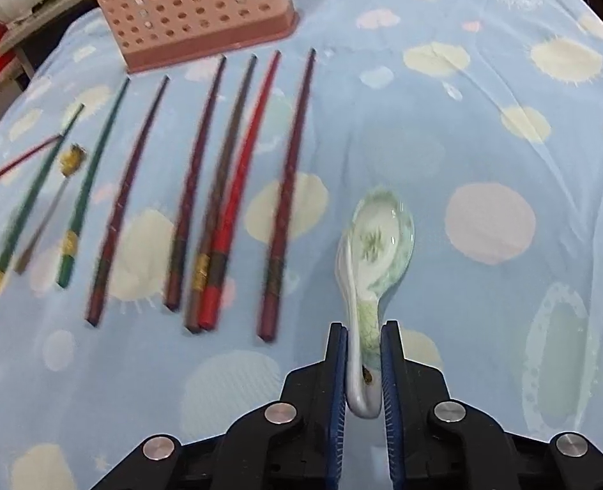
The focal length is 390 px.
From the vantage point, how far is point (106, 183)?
0.261 metres

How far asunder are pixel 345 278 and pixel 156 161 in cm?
17.0

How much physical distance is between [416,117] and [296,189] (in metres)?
0.087

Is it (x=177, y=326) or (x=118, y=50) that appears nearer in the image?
(x=177, y=326)

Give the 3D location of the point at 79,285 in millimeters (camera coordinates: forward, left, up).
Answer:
(213, 136, -24)

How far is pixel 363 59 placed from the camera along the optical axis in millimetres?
276

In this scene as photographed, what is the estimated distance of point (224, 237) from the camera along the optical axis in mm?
205

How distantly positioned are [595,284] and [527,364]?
0.053 m

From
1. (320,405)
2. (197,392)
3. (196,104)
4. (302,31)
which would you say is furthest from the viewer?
(302,31)

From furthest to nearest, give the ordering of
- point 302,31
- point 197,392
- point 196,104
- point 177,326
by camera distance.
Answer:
point 302,31
point 196,104
point 177,326
point 197,392

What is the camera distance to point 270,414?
0.237ft

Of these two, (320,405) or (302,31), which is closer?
(320,405)

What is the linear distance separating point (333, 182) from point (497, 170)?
89 mm

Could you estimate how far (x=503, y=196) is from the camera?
182mm

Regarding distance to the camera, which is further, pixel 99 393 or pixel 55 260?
pixel 55 260

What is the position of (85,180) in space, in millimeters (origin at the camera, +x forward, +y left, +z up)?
(270, 168, 48)

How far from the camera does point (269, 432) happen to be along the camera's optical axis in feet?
0.221

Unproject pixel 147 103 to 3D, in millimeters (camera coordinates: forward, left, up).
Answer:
(312, 137, 120)

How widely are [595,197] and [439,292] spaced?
106mm

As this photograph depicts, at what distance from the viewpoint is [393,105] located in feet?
0.778

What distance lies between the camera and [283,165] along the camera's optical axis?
229 millimetres

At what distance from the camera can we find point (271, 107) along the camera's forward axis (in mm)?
264

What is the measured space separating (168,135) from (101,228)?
3.37 inches
